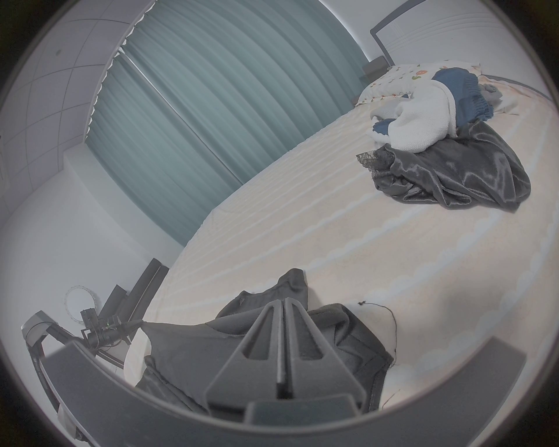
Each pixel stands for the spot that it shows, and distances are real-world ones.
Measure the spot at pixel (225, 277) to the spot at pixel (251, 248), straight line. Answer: Roughly 96 millimetres
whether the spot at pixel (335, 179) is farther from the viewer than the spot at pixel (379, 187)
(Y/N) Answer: Y
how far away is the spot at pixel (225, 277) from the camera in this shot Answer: Roughly 342 millimetres
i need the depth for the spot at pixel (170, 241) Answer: Roughly 2078 millimetres
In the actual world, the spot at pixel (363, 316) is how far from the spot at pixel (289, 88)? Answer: Roughly 1522 millimetres
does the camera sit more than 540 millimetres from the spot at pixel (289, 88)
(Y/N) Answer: Y
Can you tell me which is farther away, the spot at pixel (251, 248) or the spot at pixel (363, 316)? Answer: The spot at pixel (251, 248)
